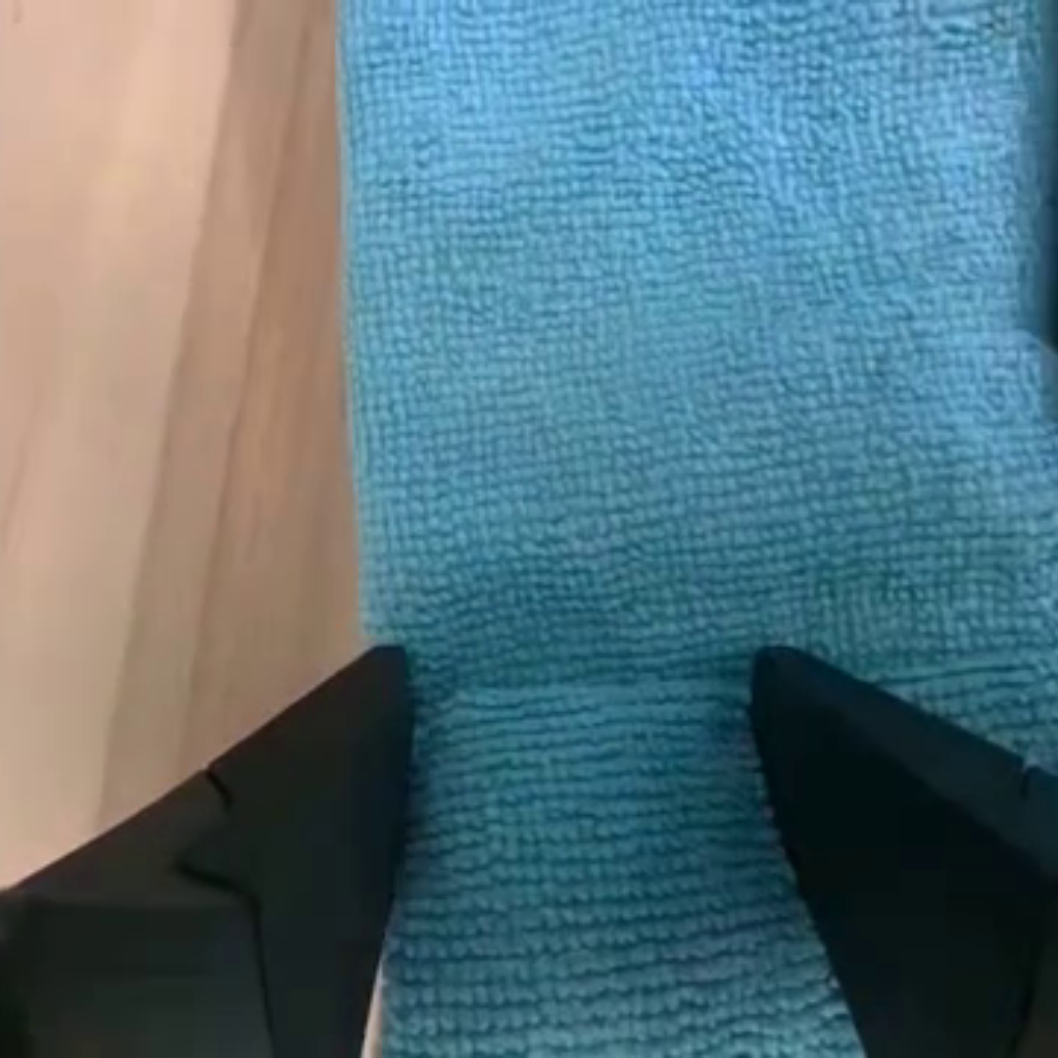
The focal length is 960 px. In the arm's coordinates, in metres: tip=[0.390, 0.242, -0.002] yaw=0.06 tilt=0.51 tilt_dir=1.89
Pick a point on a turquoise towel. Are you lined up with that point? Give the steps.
Turquoise towel: pixel (715, 454)
Going straight down, the gripper lands at: (616, 694)
Gap right in the picture ≈ 0.013 m
Gap up in the picture ≈ 0.028 m
Picture right, in the arm's axes = (cos(yaw), sin(yaw)) = (cos(0.06), sin(0.06)) = (0.998, 0.060)
Picture up, in the arm's axes = (-sin(yaw), cos(yaw)) = (-0.060, 0.998)
Move = gap right × picture right + gap up × picture up = 0.013 × (0.998, 0.060) + 0.028 × (-0.060, 0.998) = (0.011, 0.029) m
Target = tip + move = (0.390, 0.242) + (0.011, 0.029) = (0.401, 0.271) m
Length of the move = √(0.011² + 0.029²) = 0.031 m
Lined up (within 0.02 m)? 0.031 ≥ 0.02, so no
